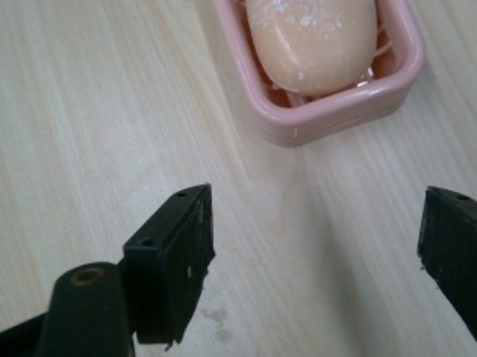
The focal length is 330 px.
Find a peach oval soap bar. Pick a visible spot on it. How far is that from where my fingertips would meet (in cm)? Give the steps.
Where the fingertips would meet: pixel (310, 200), depth ≈ 11.2 cm
Peach oval soap bar: pixel (312, 34), depth ≈ 13.9 cm
Forward = object depth - fingertip depth = 13.9 - 11.2 = 2.7 cm
Right of the fingertips ≈ 0.3 cm
Down from the fingertips ≈ -6.9 cm
Distance = sqrt(forward^2 + right^2 + down^2) = sqrt(2.7^2 + 0.3^2 + (-6.9)^2) = 7.4 cm
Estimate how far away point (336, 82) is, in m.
0.14
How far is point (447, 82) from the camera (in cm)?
17.8
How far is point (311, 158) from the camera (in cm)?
17.6
